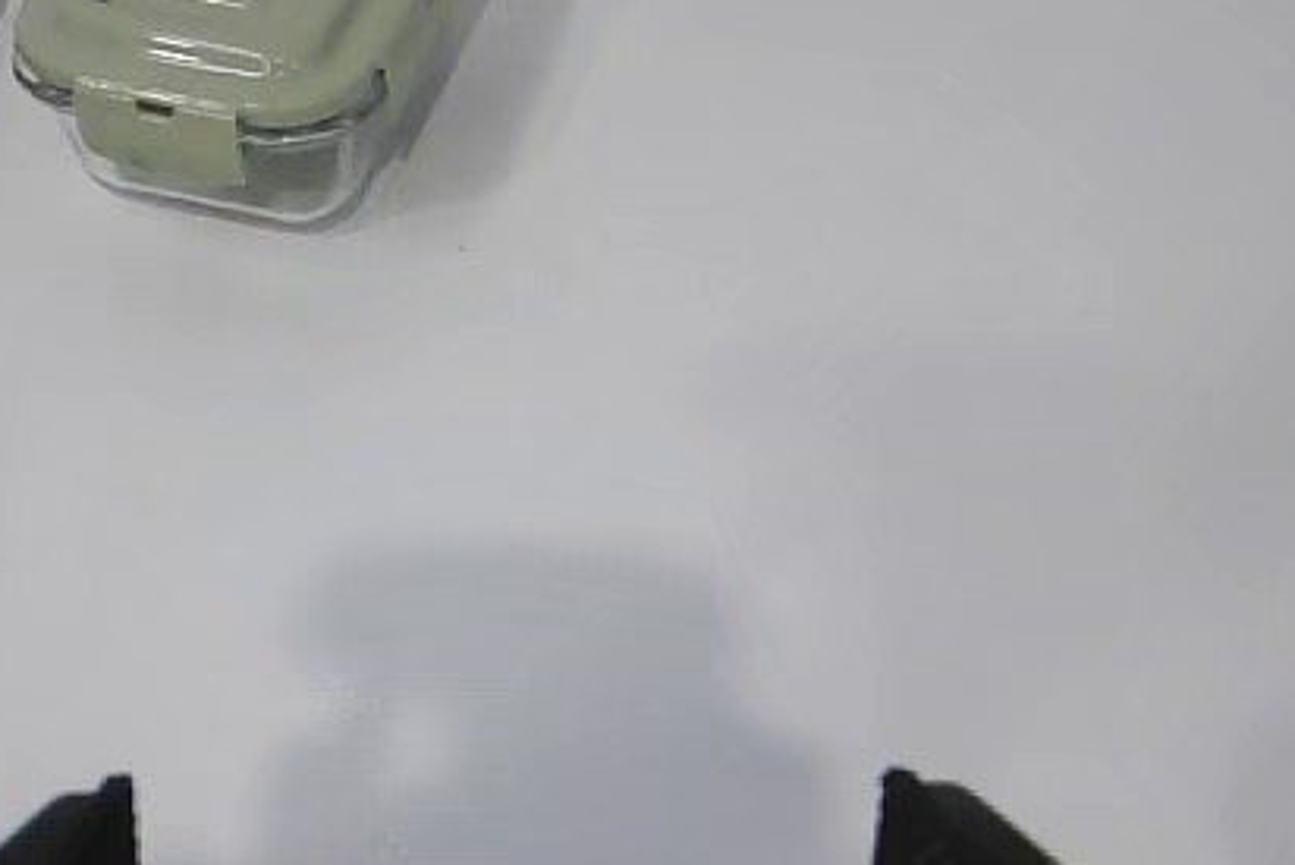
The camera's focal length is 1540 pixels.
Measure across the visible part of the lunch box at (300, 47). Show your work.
Physical size ≈ 13.6 cm
Opposite edges: (14, 47), (463, 47)
Apparent size = 463 − 14 = 449 px
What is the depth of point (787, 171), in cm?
45.4
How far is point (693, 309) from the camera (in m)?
0.423
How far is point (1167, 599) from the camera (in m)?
0.365
